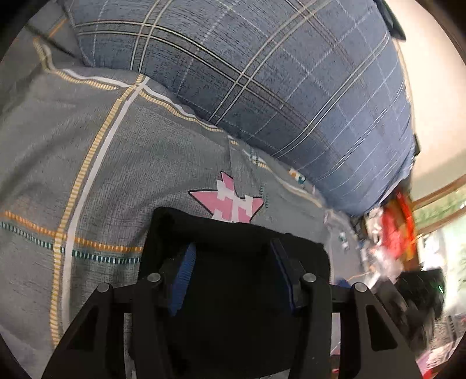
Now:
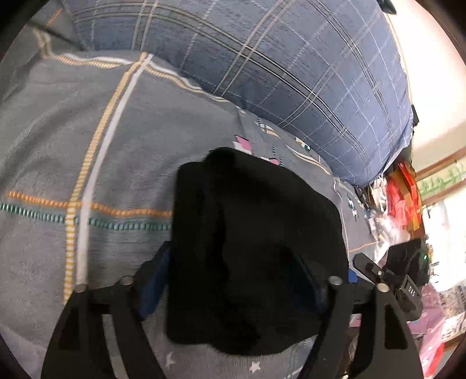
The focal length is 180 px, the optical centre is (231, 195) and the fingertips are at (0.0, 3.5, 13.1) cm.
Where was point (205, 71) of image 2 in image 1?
[200, 98]
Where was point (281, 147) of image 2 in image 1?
[271, 181]
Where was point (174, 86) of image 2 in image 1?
[165, 115]
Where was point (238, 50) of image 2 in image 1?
[235, 78]
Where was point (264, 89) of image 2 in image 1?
[259, 120]
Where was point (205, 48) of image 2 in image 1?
[201, 74]
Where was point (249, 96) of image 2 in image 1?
[245, 125]
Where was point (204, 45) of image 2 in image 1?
[201, 72]
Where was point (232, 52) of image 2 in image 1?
[228, 80]
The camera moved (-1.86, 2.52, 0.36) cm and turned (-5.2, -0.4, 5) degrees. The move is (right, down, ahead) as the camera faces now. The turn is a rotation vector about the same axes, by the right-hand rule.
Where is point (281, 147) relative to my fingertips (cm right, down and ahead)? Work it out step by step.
In image 1: (271, 181)
Lens distortion: too large to triangulate
Depth ≈ 29.3 cm
Right of the camera ≈ 8.6 cm
Down from the camera ≈ -8.2 cm
Offset = (right, down, depth) - fingertips = (8.6, -8.2, 29.3) - (0.0, 3.5, 13.1) = (8.6, -11.7, 16.2) cm
Between the fingers? no
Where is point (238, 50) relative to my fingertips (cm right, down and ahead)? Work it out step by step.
In image 1: (235, 78)
Lens distortion: too large to triangulate
Depth ≈ 20.1 cm
Right of the camera ≈ 1.0 cm
Down from the camera ≈ -21.4 cm
Offset = (right, down, depth) - fingertips = (1.0, -21.4, 20.1) - (0.0, 3.5, 13.1) = (1.0, -24.9, 7.0) cm
Between the fingers? no
